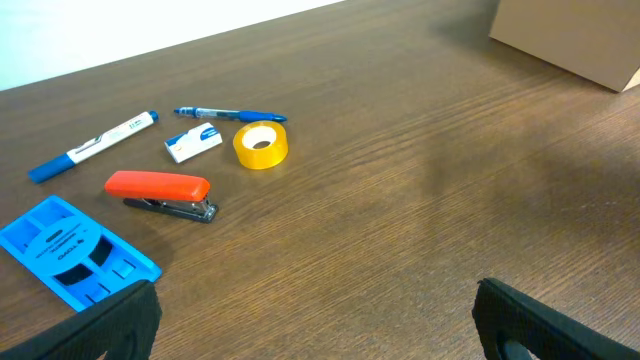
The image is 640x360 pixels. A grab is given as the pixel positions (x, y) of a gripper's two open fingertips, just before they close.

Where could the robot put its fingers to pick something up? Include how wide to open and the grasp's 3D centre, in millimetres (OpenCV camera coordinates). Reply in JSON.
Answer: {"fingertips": [[227, 156], [296, 139]], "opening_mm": 74, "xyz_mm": [-60, -34, 338]}

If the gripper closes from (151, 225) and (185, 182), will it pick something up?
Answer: Yes

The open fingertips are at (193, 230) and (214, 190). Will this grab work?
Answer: Yes

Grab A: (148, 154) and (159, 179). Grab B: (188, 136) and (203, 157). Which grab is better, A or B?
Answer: B

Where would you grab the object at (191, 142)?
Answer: [[156, 164], [231, 129]]

